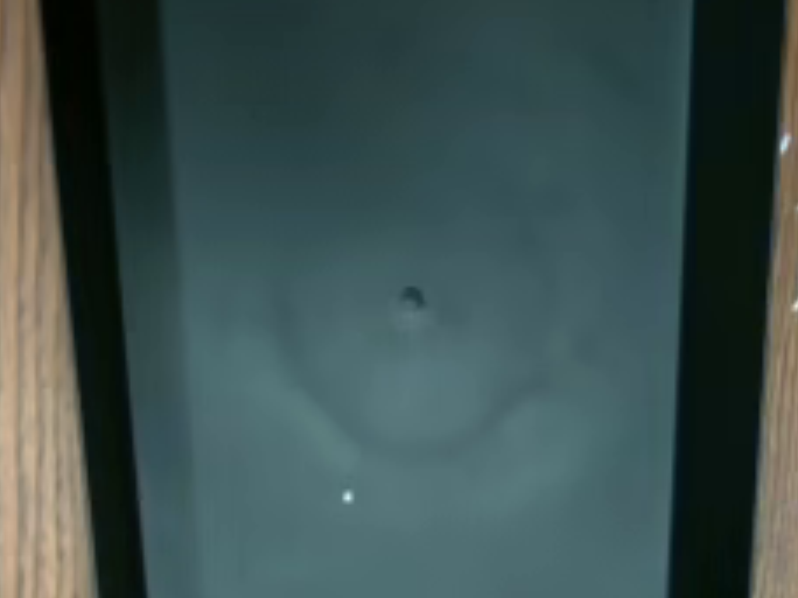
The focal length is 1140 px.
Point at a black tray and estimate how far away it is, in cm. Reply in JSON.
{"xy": [411, 40], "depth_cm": 31.6}
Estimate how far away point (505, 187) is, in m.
0.331
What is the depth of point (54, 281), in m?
0.318
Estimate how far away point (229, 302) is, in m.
0.325
